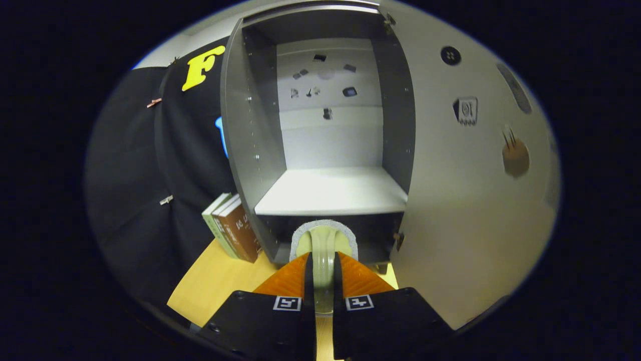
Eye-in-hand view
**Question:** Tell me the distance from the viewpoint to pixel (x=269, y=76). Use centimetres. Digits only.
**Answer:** 37.4

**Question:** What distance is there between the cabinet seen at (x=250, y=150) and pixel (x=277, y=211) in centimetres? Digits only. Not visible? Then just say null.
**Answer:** 16.9

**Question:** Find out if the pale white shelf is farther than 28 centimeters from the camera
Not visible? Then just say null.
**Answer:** Yes.

